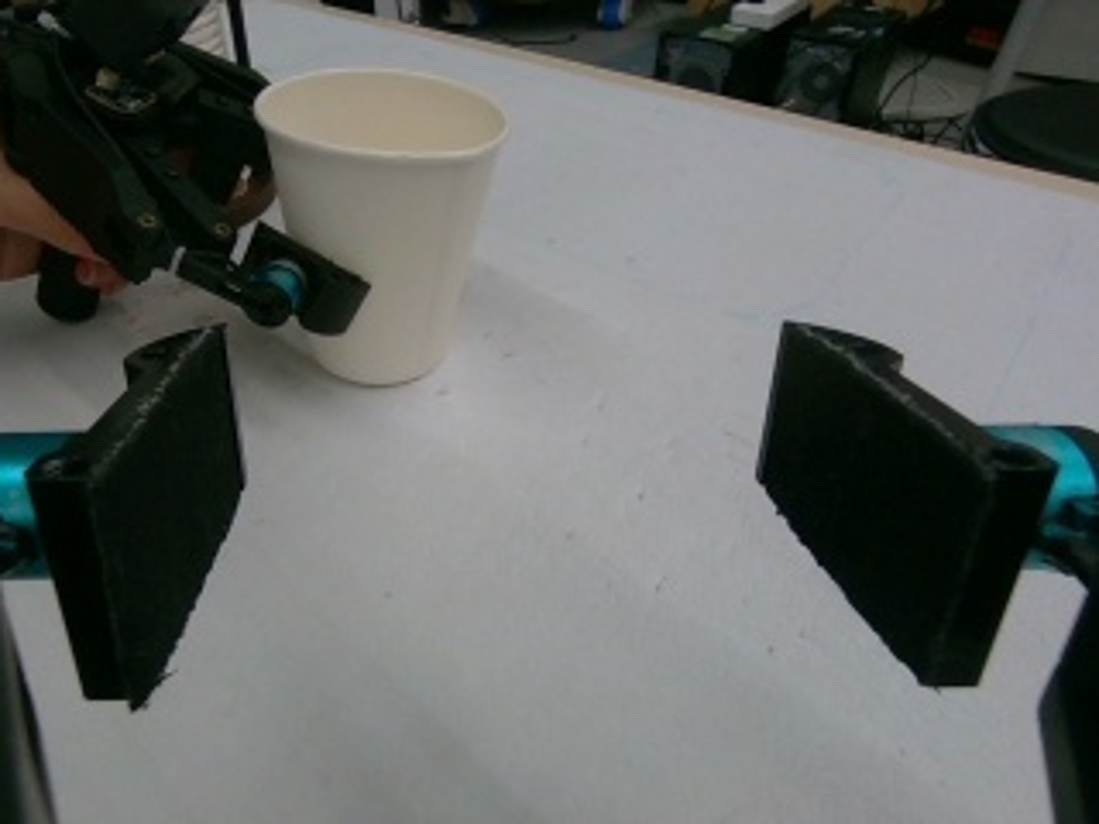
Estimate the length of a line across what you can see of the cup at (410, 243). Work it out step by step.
True span ≈ 10.4 cm
Opposite edges: (371, 70), (437, 361)
Apparent span = √((437 − 371)² + (361 − 70)²) = 298 px
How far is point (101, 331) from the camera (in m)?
0.31
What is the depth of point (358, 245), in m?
0.23
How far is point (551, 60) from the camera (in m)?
0.54
